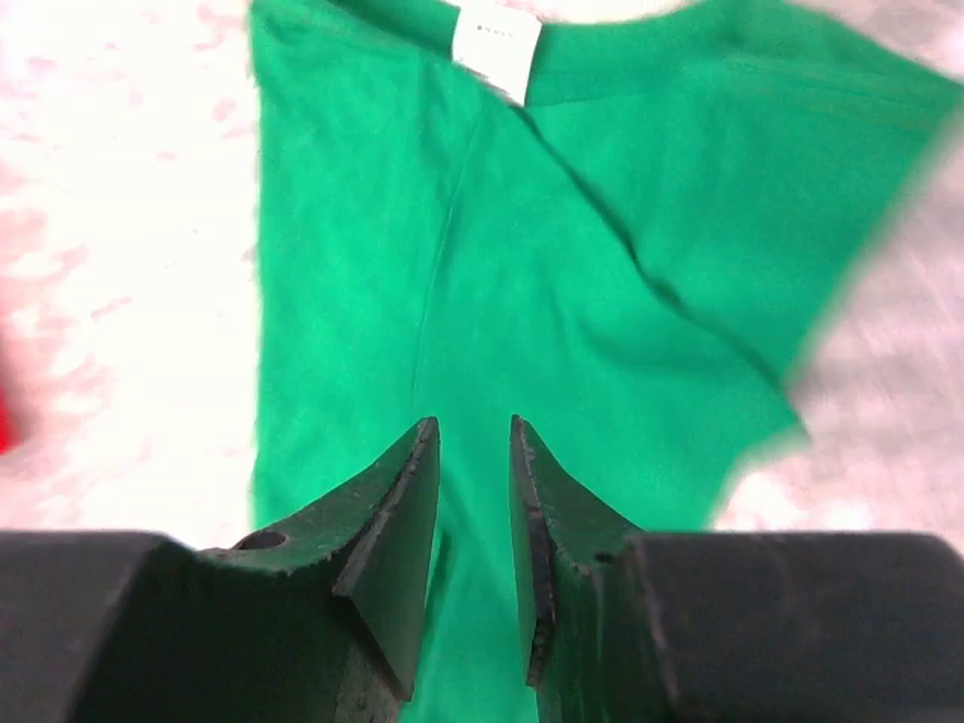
* **the green t-shirt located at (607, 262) along-axis offset from fingertips (millimetres):** 101
* **the green t-shirt side relative to gripper (left/right):** right
